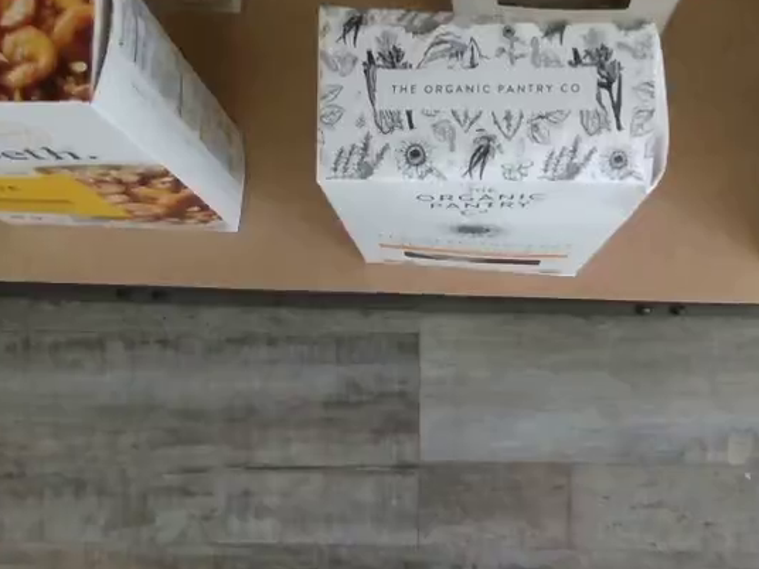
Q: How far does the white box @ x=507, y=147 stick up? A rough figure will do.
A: It stands 8 inches high.
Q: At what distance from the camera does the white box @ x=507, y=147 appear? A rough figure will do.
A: The white box @ x=507, y=147 sits about 12 inches away.
